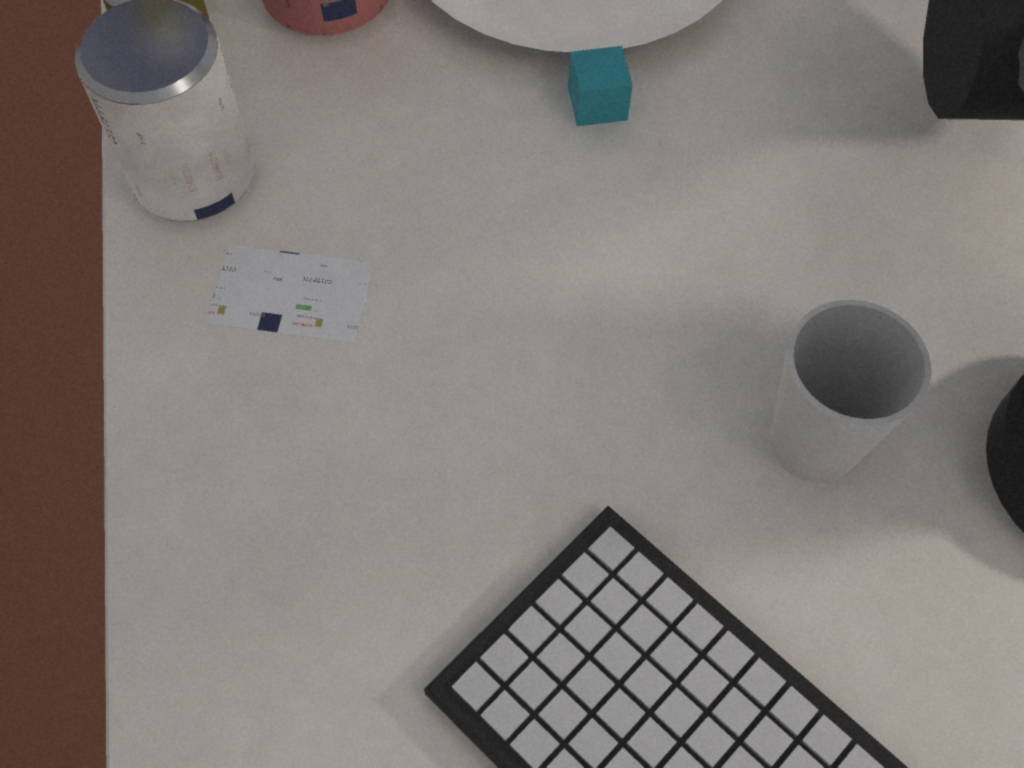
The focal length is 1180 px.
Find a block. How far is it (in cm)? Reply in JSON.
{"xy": [599, 85], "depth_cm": 70.3}
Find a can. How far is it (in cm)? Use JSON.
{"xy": [167, 107], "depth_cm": 60.6}
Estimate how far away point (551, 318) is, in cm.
66.4
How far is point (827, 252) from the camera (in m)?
0.686
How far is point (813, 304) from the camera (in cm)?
66.9
